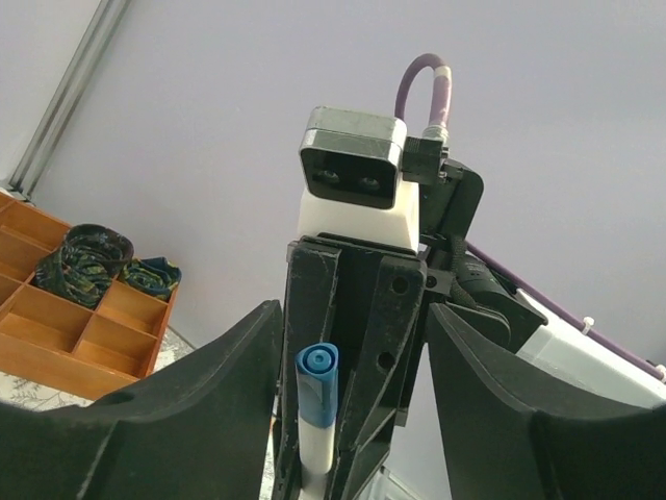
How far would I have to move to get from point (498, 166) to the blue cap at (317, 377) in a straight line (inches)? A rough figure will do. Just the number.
23

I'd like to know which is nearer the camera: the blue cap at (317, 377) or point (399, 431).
blue cap at (317, 377)

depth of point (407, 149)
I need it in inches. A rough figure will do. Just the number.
7

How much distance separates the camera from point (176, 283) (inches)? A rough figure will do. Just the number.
28

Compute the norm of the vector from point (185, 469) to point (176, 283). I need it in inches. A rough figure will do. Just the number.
27

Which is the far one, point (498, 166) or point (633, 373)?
point (498, 166)

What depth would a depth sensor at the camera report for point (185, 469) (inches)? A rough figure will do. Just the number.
3

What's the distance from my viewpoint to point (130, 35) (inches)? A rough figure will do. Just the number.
29

